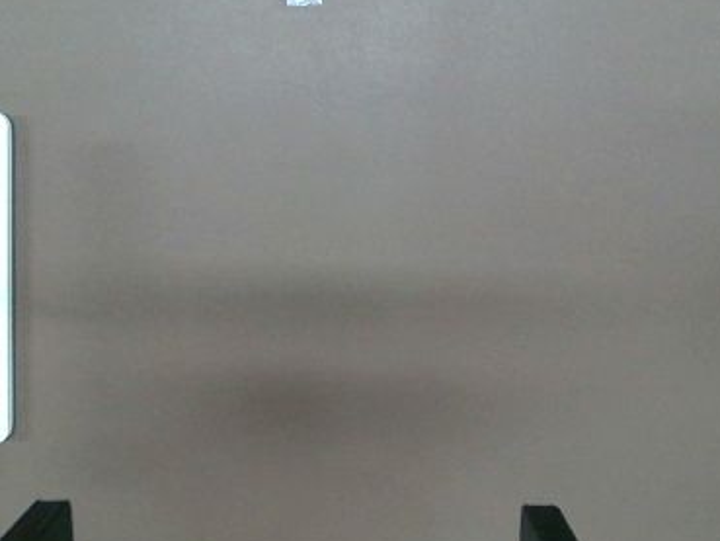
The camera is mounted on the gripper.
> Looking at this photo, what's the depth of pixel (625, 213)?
I'd estimate 21.2 in.
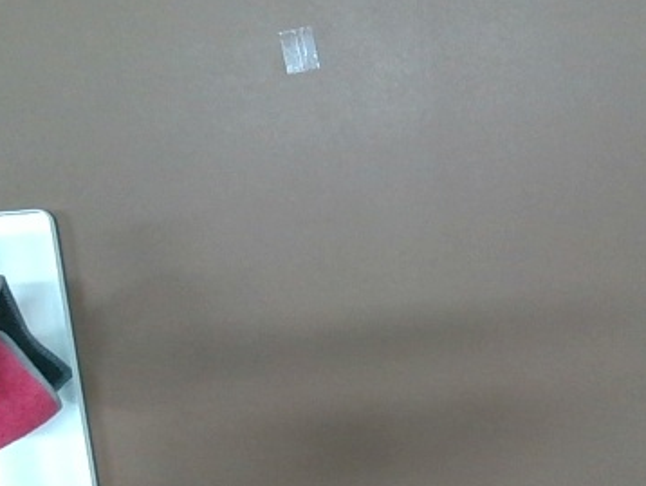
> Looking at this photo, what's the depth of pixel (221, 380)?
I'd estimate 21.8 in.
